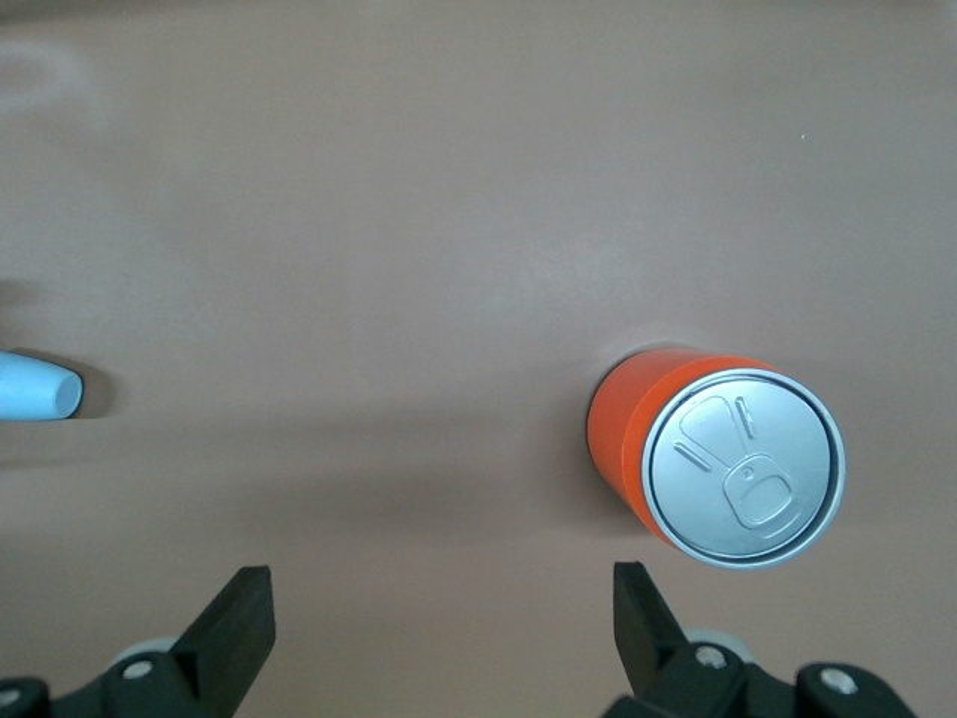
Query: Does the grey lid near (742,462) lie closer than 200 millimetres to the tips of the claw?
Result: no
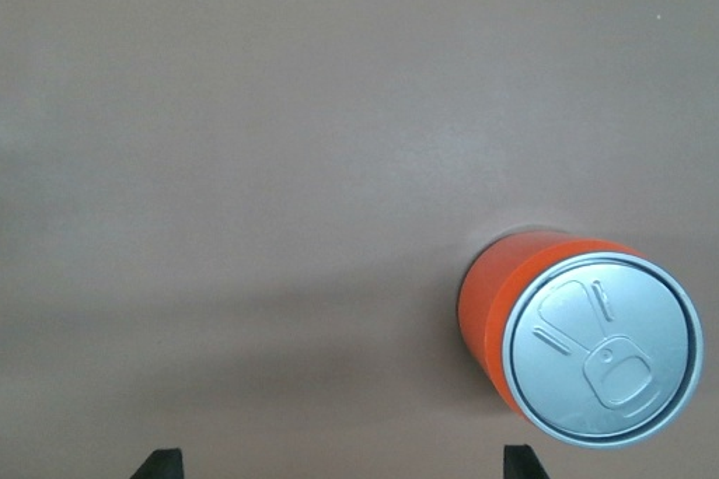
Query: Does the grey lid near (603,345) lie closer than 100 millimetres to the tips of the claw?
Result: no
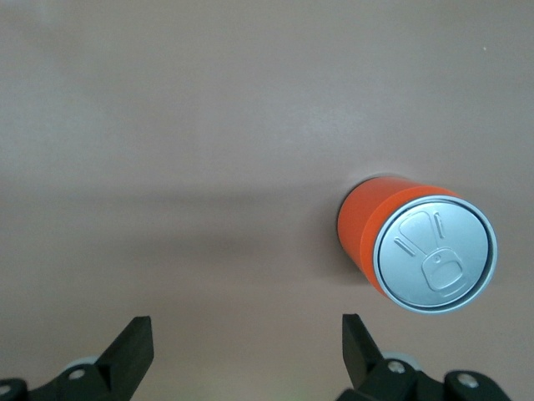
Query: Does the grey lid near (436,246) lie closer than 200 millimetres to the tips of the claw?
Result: no
